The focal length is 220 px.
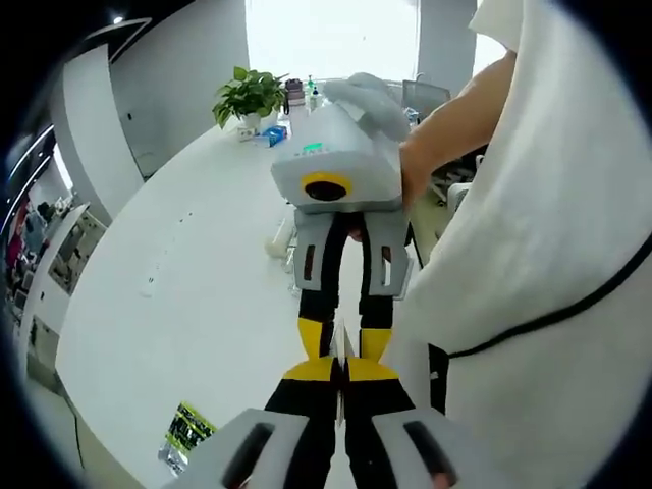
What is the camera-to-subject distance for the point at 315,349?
0.157m

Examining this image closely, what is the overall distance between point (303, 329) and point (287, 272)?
226mm

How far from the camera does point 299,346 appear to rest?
298 millimetres

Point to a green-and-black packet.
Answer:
(186,429)

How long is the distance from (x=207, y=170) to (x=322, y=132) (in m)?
0.809

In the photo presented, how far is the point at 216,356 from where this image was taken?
0.927 ft

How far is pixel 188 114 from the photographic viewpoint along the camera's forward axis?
1755mm

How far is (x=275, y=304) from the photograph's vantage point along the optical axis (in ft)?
1.121

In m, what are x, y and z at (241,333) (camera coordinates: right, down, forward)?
(-0.151, 0.121, 0.308)

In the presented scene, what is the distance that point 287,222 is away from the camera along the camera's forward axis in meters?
0.410

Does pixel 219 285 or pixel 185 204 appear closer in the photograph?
pixel 219 285

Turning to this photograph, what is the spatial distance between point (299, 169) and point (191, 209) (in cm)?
60.3

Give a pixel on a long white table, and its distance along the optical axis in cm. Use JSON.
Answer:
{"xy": [194, 275], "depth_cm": 37.8}

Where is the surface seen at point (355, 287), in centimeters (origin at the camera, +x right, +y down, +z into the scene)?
(3.2, 4.9, 35.8)

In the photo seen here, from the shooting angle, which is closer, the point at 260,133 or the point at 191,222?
the point at 191,222

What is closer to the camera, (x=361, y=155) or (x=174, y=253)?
(x=361, y=155)

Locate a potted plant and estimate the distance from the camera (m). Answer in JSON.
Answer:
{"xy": [250, 97], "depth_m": 0.680}

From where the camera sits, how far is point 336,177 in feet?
0.312

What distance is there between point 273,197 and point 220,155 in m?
0.497

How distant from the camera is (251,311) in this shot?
13.12 inches
